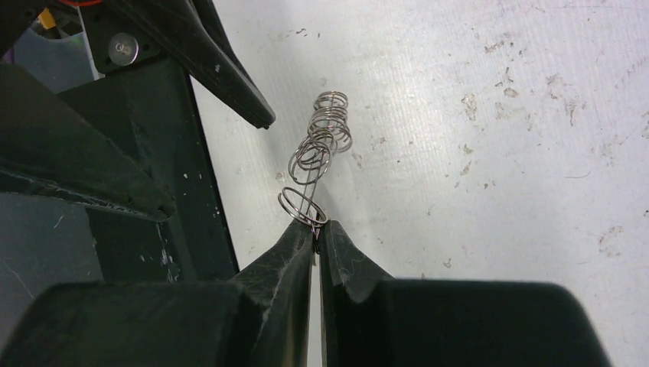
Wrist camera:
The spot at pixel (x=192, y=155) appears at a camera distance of 30.4 centimetres.
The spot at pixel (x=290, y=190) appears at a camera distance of 28.9 centimetres.
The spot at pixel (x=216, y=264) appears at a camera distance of 30.5 centimetres.
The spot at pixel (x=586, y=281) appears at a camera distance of 26.0 centimetres.
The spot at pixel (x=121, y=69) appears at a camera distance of 30.5 centimetres.
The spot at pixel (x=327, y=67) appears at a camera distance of 28.2 centimetres.
